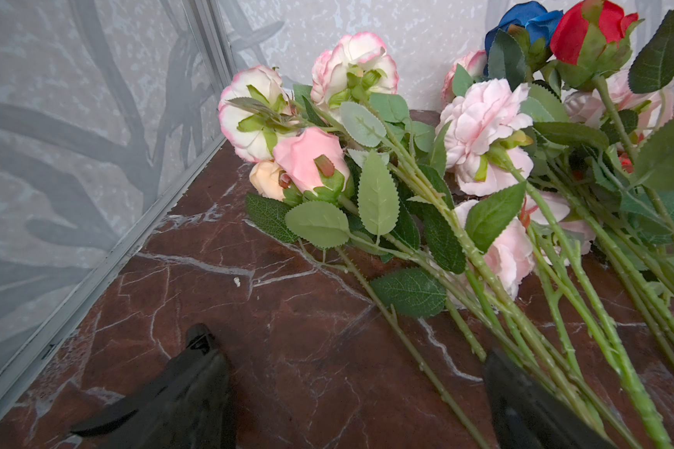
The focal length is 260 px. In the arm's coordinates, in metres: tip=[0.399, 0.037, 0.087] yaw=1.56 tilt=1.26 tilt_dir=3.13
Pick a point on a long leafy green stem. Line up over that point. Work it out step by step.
Long leafy green stem: at (354, 270)
Where the gripper would land: (354, 415)
Gap right in the image ≈ 0.001 m
Gap up in the image ≈ 0.086 m
Image right, in the arm's axes = (cos(yaw), sin(yaw)) = (cos(1.56), sin(1.56)) = (0.011, 1.000)
Image up, in the arm's axes = (-sin(yaw), cos(yaw)) = (-1.000, 0.011)
Move = gap right × image right + gap up × image up = 0.001 × (0.011, 1.000) + 0.086 × (-1.000, 0.011) = (-0.086, 0.002) m
New position = tip + move = (0.399, 0.037) + (-0.086, 0.002) = (0.313, 0.039) m
Distance to move = √((-0.086)² + 0.002²) = 0.086 m
Lined up to begin with (within 0.02 m)? 0.086 ≥ 0.02, so no
